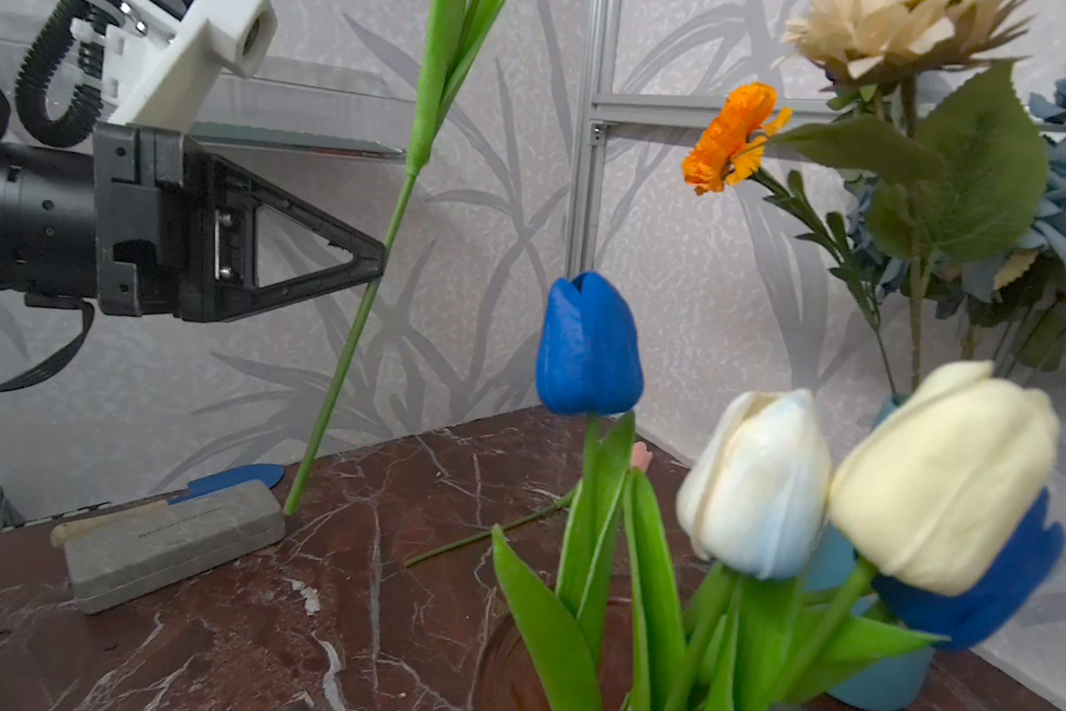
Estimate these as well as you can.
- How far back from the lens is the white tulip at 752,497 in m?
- 0.128 m
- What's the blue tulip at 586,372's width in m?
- 0.029 m
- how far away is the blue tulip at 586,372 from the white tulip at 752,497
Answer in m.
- 0.059 m
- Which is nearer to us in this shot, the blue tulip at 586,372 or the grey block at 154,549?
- the blue tulip
